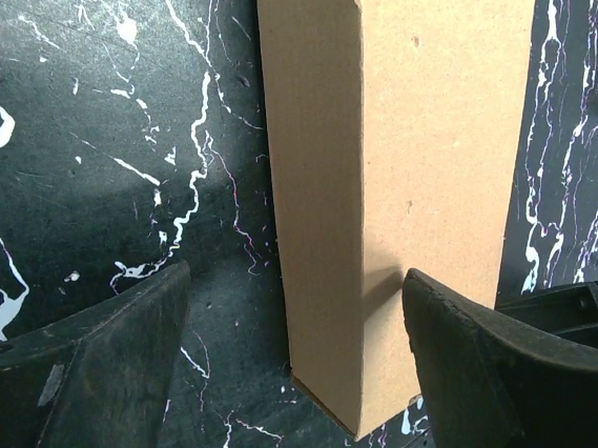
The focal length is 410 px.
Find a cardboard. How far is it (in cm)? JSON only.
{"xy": [394, 70], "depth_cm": 12.3}
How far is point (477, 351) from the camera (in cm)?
8.7
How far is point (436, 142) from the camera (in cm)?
14.1
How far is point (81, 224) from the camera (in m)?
0.134
